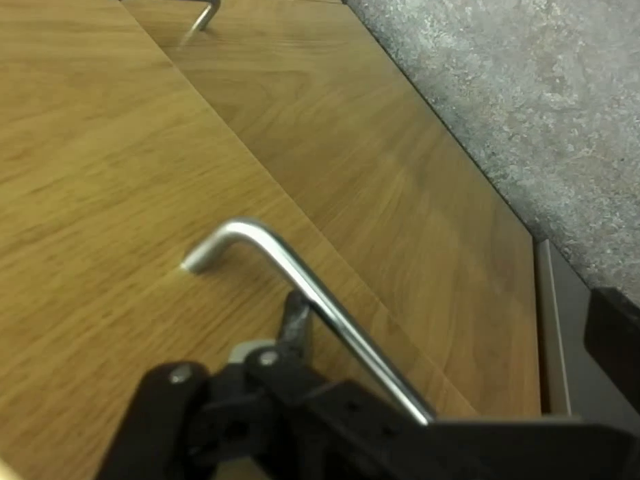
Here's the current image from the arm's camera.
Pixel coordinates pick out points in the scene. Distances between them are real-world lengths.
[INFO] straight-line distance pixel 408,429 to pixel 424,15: 0.774 meters.
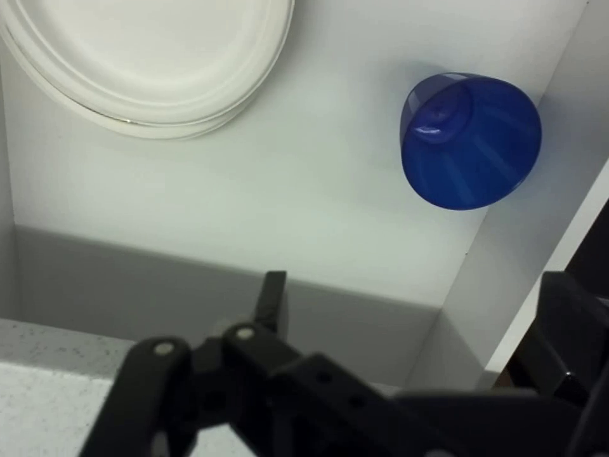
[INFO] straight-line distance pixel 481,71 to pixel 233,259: 0.238 meters.
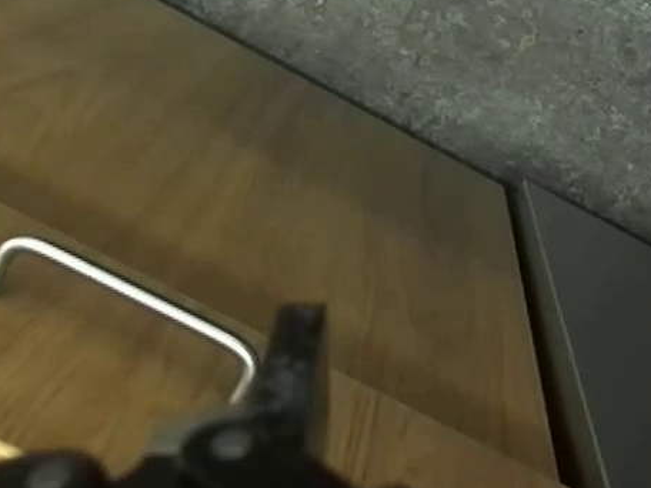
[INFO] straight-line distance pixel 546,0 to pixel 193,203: 0.549 meters.
